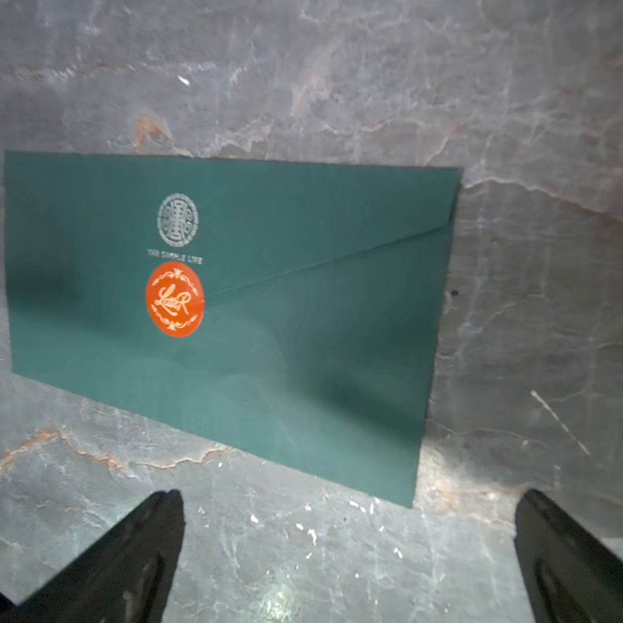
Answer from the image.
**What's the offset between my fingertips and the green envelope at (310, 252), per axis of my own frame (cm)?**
Left by 1.5 cm, up by 4.8 cm and forward by 6.3 cm

